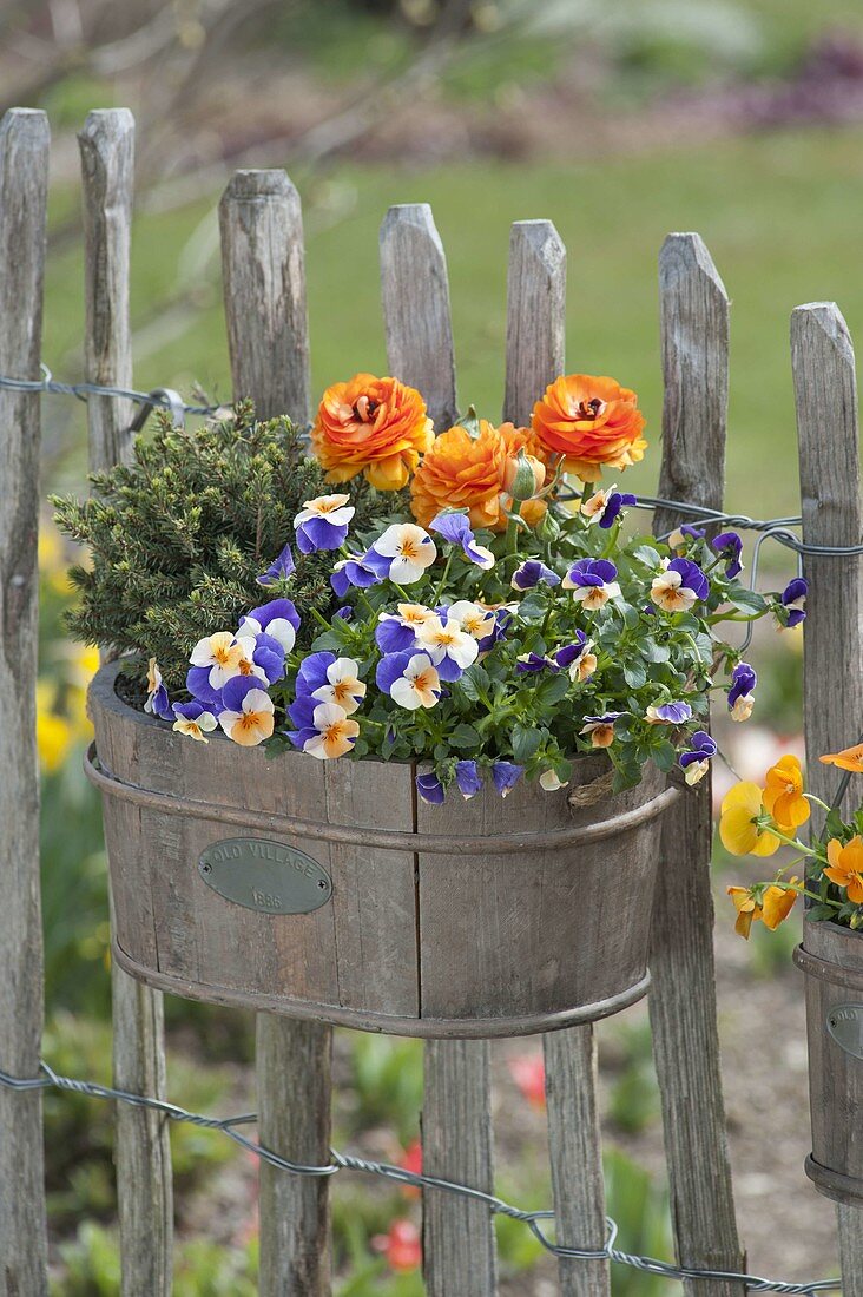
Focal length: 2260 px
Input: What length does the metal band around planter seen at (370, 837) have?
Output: 35 cm
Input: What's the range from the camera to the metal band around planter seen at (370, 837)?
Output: 138 cm
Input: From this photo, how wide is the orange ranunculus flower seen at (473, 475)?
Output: 9 cm
